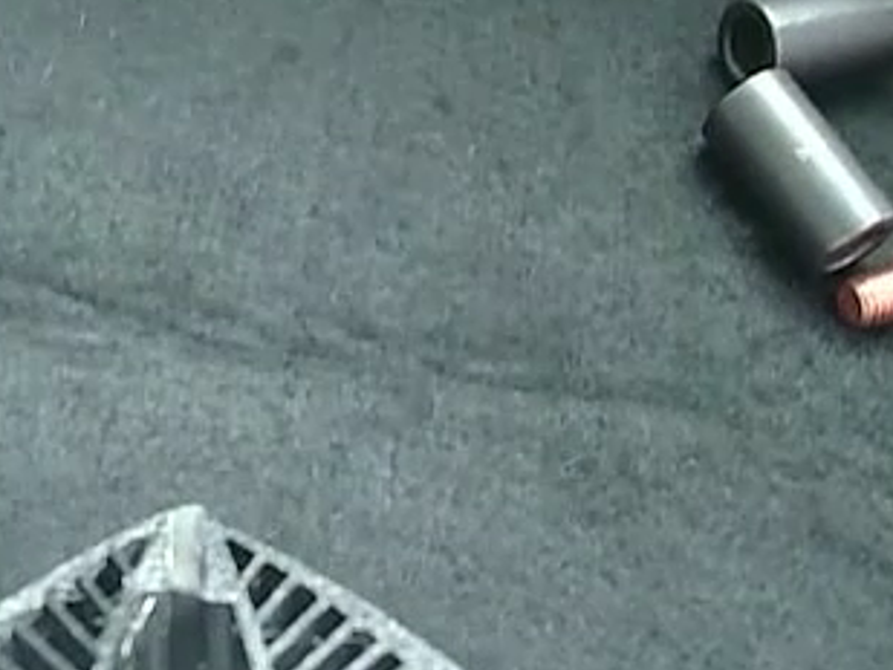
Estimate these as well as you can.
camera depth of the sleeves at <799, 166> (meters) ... 0.214
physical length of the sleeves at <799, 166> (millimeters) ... 35
